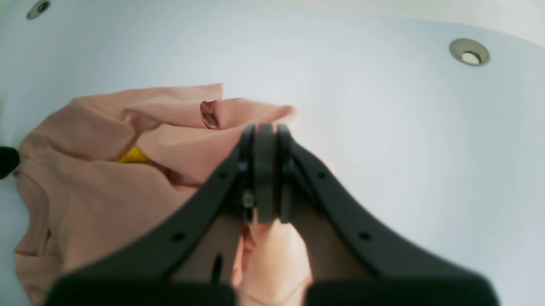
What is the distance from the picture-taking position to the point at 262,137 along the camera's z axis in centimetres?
10.0

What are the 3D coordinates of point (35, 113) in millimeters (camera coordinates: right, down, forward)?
(-379, -65, 367)

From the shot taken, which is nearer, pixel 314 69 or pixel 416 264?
pixel 416 264

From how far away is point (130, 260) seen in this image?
5.1 centimetres

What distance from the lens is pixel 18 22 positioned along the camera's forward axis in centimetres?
47.7

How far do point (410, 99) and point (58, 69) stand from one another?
602 millimetres

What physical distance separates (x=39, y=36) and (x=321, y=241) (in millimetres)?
665

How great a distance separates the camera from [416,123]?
34.5 cm

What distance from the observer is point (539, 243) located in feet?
0.878

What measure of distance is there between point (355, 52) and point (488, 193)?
290mm

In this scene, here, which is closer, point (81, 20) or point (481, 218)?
point (481, 218)

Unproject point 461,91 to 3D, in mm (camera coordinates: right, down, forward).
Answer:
(302, -101, 371)

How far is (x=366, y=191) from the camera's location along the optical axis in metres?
0.299

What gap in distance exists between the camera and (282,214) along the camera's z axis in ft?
0.334

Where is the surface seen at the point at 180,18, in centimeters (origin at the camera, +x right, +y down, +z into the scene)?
(-18.8, -27.4, 46.8)

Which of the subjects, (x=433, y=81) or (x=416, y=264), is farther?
(x=433, y=81)

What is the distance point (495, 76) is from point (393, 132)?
8.90 inches

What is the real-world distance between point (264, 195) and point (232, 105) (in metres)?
0.234

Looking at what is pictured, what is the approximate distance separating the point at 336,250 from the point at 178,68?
42.3 centimetres

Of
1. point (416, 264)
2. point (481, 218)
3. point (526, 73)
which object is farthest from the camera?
point (526, 73)

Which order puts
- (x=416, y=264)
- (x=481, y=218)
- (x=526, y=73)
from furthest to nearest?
(x=526, y=73) > (x=481, y=218) > (x=416, y=264)

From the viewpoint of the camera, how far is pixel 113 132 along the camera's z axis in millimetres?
293

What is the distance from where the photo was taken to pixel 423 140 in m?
0.331
